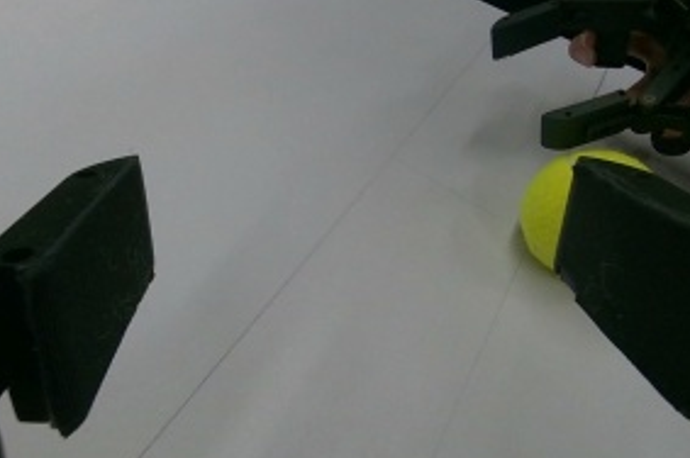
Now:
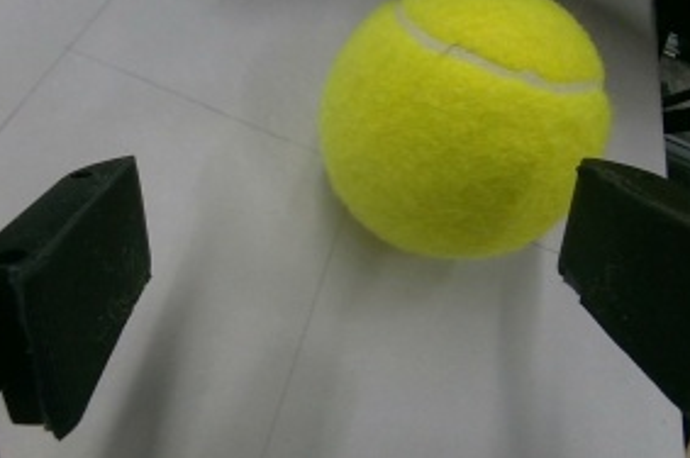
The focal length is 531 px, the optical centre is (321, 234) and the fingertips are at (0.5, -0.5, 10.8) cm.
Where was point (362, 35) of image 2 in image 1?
[539, 176]
